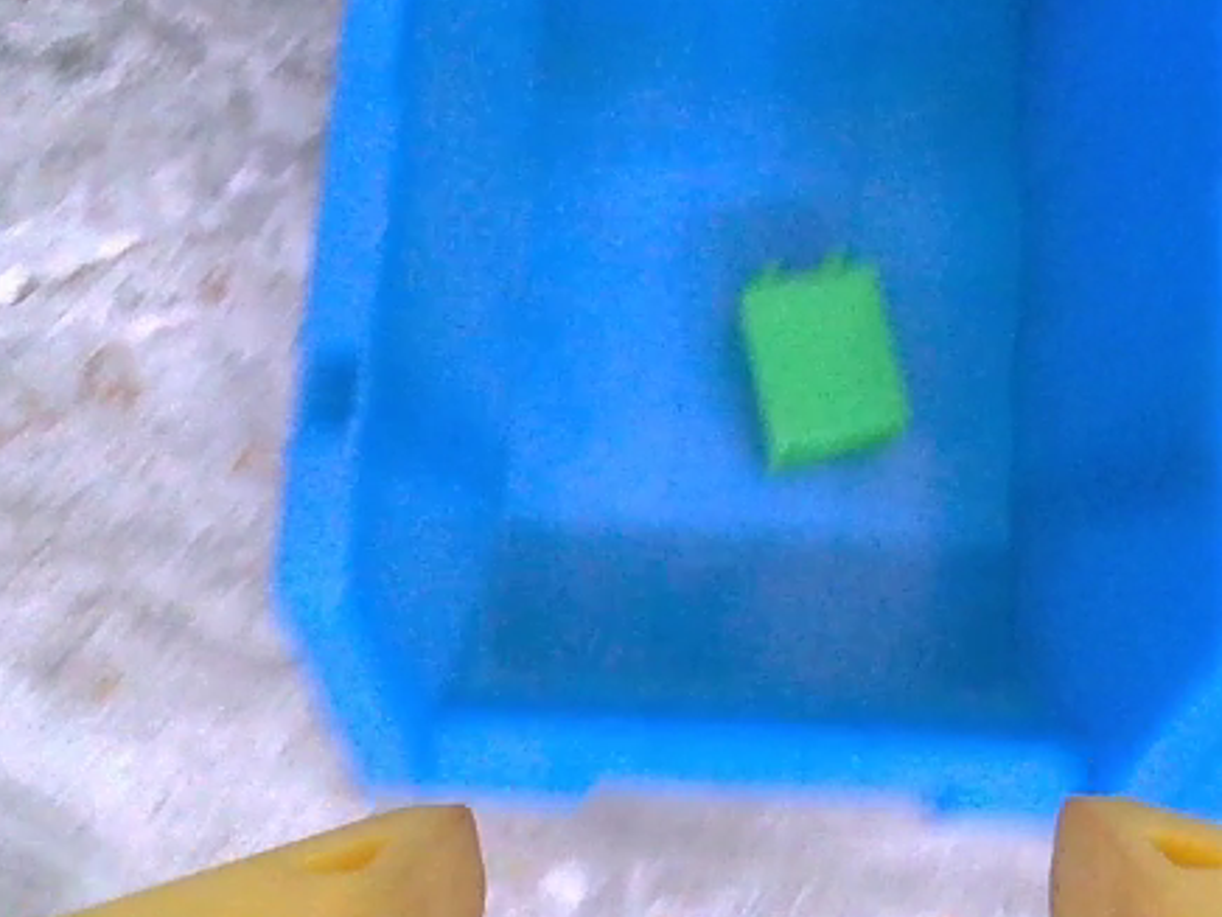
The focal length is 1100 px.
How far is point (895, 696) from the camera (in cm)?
26.5
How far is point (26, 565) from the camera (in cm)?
26.3
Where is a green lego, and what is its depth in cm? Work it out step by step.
Location: (811, 323)
Opposite edges: (807, 274), (842, 456)
Apparent size = sqrt((842 - 807)^2 + (456 - 274)^2) = 185 px
Real size ≈ 4.1 cm
Depth = focal length * real size / apparent size = 1100 * 4.1 / 185 = 24.4 cm
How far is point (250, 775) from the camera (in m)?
0.26
